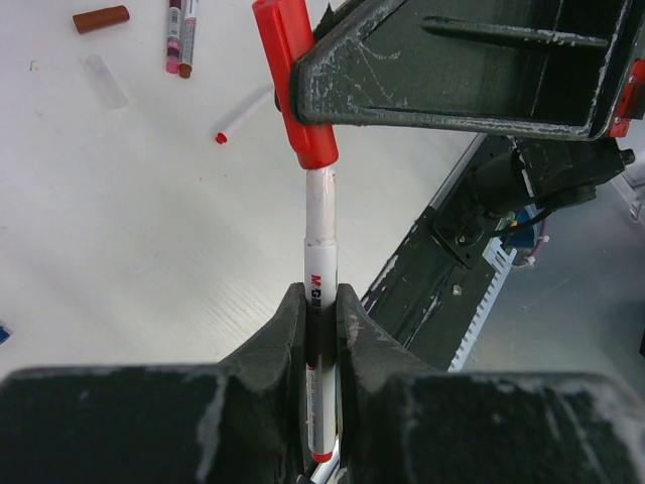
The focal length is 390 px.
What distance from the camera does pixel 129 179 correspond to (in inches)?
11.34

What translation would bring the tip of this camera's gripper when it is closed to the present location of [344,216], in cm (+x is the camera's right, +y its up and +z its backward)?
(1.7, 4.3, -22.1)

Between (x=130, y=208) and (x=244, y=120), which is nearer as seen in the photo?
(x=130, y=208)

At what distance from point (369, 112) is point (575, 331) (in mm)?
523

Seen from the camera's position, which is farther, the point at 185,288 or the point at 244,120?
the point at 244,120

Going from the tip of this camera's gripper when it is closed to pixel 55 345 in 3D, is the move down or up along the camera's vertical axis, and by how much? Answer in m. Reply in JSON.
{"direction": "down", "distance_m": 0.046}

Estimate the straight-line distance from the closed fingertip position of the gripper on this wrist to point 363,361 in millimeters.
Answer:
72

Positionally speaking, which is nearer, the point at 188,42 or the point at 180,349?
the point at 180,349

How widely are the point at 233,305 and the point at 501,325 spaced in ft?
0.983

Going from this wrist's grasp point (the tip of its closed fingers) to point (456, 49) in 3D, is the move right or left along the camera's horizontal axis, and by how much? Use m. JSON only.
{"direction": "right", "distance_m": 0.034}

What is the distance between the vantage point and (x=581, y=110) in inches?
4.07

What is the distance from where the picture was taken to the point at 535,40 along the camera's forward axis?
0.101 m

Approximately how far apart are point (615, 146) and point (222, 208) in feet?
1.074

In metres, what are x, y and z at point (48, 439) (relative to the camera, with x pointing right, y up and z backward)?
(-0.022, -0.016, -0.031)

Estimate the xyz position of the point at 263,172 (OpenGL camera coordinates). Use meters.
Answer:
(-0.056, 0.059, -0.341)

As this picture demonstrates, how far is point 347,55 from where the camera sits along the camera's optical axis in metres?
0.088

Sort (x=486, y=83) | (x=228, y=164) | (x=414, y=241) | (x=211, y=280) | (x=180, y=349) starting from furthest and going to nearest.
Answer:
(x=414, y=241), (x=228, y=164), (x=211, y=280), (x=180, y=349), (x=486, y=83)

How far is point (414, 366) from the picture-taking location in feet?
0.248

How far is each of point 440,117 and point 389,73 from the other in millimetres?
17

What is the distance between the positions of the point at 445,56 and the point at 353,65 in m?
0.025

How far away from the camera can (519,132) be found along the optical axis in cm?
10.3

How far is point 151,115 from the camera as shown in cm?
30.7

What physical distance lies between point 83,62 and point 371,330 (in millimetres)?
316

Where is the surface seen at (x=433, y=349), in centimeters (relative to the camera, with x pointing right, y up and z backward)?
(10.2, -10.5, -38.1)

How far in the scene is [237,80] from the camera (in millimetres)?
350

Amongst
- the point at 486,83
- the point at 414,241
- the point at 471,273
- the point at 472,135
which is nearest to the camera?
the point at 486,83

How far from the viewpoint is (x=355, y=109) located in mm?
93
